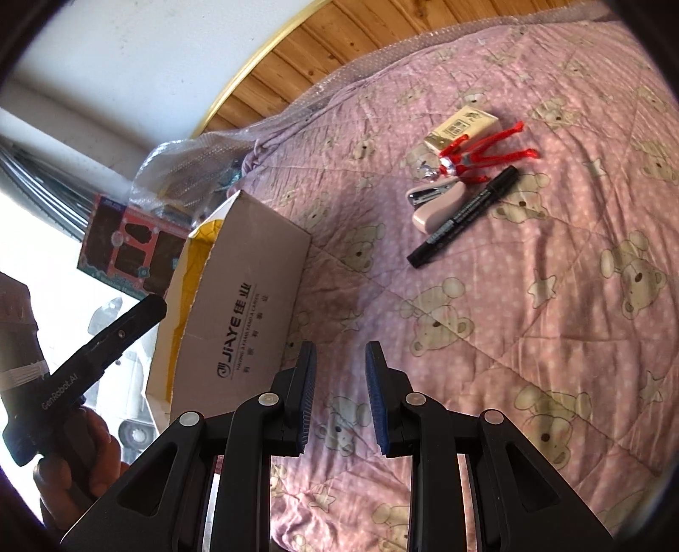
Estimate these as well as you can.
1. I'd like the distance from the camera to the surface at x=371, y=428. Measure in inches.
7.7 in
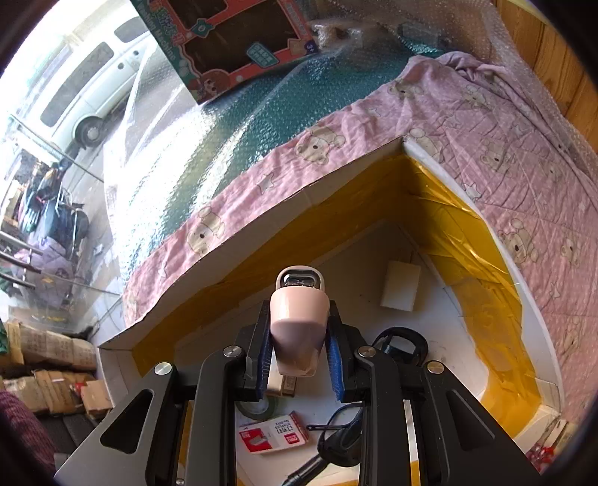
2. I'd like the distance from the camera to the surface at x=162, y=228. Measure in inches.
12.5 in
